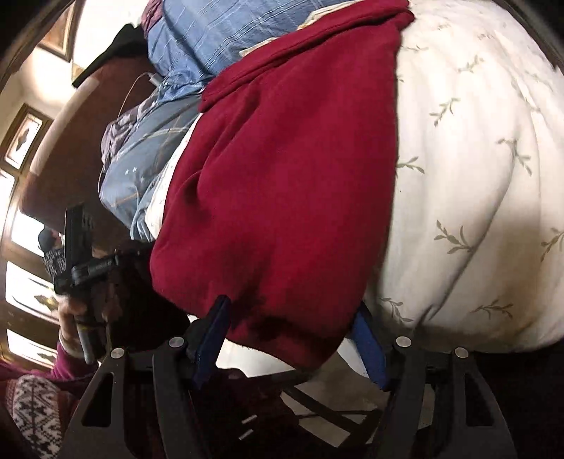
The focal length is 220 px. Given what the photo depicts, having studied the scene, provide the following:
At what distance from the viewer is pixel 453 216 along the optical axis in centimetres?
8.1

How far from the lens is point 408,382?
52 mm

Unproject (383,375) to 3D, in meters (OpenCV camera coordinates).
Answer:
(0.036, 0.049, 0.063)

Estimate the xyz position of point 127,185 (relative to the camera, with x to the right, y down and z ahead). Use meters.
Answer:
(-0.415, -0.146, 0.446)

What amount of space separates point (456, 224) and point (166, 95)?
760 millimetres

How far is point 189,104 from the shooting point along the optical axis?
494 mm

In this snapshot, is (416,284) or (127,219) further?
(127,219)

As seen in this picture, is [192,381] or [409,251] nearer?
[192,381]

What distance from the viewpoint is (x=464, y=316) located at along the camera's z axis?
84 mm

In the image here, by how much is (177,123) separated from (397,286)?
624 mm

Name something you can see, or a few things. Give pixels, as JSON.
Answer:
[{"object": "cream leaf-print pillow", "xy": [476, 177]}, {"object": "dark red fleece garment", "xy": [282, 184]}]

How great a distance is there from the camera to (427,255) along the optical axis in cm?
9.3

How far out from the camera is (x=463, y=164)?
0.246 ft

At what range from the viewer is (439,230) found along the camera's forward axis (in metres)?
0.088

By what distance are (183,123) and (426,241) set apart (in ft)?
2.017

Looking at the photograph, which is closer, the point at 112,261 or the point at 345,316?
the point at 345,316

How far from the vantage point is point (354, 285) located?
105 millimetres

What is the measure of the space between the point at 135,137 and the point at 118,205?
20.9 cm
